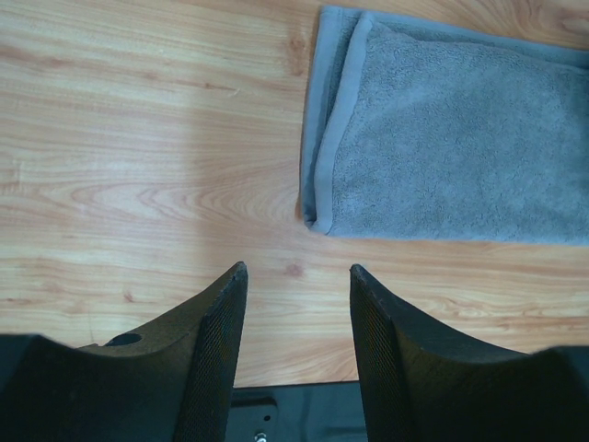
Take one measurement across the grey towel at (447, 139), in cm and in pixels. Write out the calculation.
True size ≈ 17.2 cm
Edges: (443, 239), (453, 27)
Size in pixels = √((453 − 443)² + (239 − 27)²) = 212 px
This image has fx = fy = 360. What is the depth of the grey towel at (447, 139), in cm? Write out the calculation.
Depth = focal length × true size / size in pixels = 360 × 17.2 / 212 = 29.2 cm
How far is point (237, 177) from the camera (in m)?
0.27
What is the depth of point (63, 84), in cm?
22.5
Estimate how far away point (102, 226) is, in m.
0.25
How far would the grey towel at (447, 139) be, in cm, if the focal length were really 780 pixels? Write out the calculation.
Depth = focal length × true size / size in pixels = 780 × 17.2 / 212 = 63.3 cm
